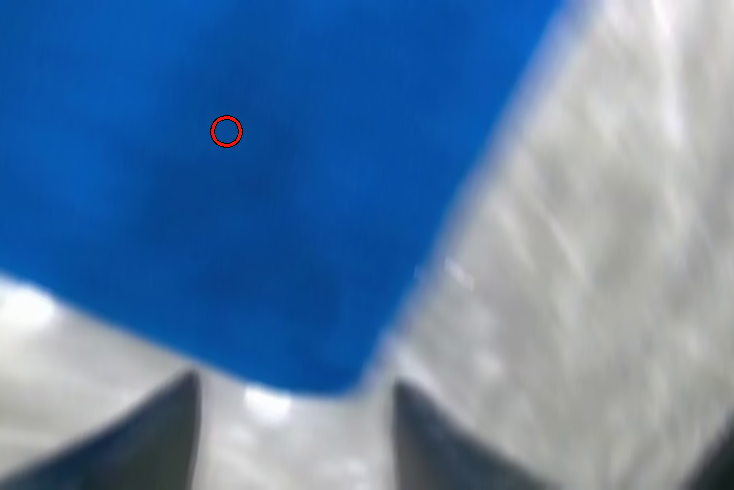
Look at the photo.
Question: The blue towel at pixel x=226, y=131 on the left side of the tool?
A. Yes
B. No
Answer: A

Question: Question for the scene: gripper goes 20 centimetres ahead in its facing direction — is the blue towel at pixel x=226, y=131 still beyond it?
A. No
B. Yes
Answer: A

